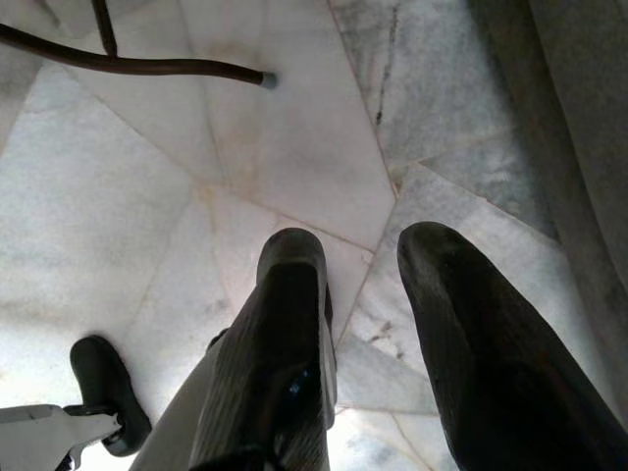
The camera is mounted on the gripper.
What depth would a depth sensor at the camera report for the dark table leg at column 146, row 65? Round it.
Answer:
54 centimetres
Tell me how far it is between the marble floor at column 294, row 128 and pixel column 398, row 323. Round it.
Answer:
37 centimetres
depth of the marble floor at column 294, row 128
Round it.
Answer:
66 centimetres
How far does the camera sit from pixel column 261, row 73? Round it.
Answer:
64 centimetres
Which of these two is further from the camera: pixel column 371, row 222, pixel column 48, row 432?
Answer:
pixel column 371, row 222
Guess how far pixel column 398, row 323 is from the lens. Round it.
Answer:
65 centimetres
